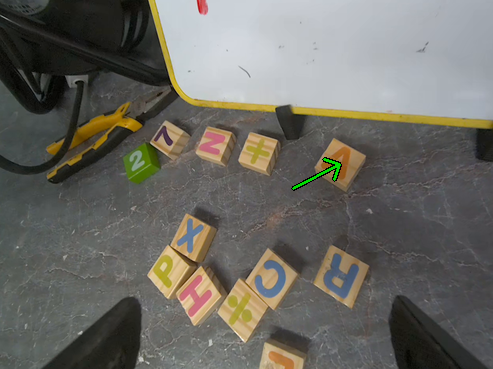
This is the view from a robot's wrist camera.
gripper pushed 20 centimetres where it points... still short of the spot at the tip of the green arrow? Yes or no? no
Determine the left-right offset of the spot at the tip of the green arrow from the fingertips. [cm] 6 centimetres right
